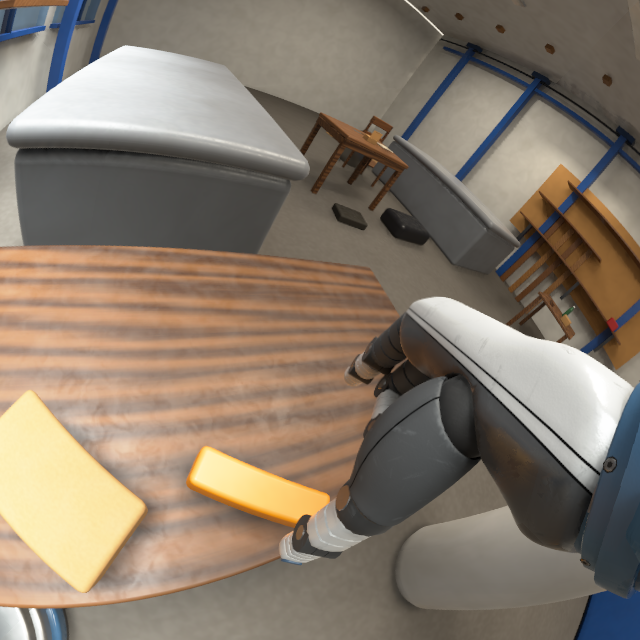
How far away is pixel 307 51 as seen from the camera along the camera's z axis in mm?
5673

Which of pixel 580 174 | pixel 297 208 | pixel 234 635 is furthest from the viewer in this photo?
pixel 580 174

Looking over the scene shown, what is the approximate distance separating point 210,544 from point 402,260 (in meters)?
3.179

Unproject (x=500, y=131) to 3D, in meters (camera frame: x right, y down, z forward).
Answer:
(4.138, -4.321, 5.056)

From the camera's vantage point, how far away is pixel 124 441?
0.339 m

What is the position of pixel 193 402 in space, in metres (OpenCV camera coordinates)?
(-0.200, 0.130, 0.434)

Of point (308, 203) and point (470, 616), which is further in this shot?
point (308, 203)

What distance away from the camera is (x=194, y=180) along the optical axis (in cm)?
104.1

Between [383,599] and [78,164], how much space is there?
2.193 meters

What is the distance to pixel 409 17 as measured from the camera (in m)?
5.195

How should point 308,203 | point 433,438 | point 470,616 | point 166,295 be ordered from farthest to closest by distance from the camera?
point 308,203 → point 470,616 → point 166,295 → point 433,438

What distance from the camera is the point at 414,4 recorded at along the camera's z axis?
4.652 metres

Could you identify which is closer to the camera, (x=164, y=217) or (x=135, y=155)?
(x=135, y=155)

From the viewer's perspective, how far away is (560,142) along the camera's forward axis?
4176 mm

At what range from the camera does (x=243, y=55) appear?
5.247m

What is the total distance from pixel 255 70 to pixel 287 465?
28.368 ft

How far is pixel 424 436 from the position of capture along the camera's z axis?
92 millimetres

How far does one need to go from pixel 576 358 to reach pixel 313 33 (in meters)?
9.036

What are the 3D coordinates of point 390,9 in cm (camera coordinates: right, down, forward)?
(194.4, -856.1, 491.5)

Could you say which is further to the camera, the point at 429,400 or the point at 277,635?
the point at 277,635

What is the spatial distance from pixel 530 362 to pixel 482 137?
8.201 meters

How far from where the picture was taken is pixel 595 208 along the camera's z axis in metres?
3.498

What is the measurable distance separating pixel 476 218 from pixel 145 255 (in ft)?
13.795
